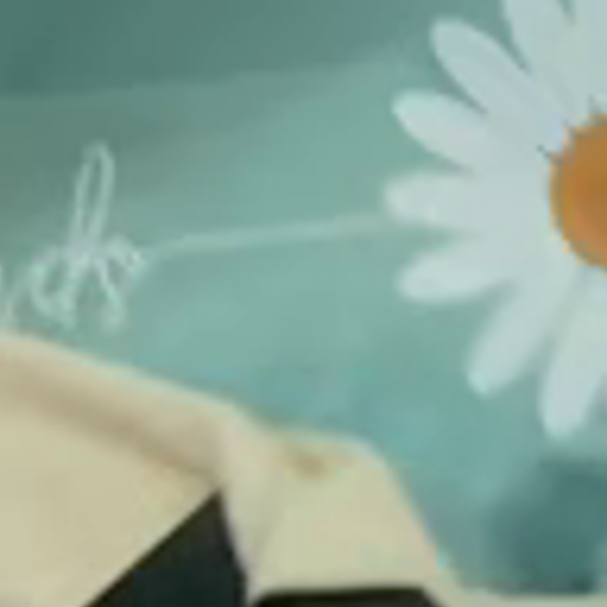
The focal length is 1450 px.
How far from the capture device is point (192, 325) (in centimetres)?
38.5

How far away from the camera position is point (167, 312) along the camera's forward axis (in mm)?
385

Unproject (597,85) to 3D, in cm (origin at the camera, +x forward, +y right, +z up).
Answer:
(36.8, 7.4, 5.5)

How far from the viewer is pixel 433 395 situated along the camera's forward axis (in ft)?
1.274

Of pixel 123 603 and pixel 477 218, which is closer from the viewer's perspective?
pixel 123 603

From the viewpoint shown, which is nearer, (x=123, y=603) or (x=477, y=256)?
(x=123, y=603)

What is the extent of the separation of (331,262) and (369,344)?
2.4cm

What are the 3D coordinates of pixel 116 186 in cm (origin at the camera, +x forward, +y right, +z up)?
(37.9, -4.9, 3.1)

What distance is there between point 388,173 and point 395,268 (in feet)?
0.082

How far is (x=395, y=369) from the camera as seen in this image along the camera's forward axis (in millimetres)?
387

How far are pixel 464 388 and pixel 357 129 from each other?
0.245ft

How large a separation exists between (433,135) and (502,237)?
3.2 centimetres

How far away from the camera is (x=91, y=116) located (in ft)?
1.231

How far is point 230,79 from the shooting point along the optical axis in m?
0.371

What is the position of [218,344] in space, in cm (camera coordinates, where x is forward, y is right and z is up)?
(38.6, -2.3, -1.1)

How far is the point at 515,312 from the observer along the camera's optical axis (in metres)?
0.382

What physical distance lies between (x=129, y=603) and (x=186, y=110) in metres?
0.237

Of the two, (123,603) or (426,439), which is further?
(426,439)

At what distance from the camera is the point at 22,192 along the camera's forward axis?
380mm

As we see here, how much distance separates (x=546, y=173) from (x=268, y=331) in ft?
0.273

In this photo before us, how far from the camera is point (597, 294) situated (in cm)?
38.0
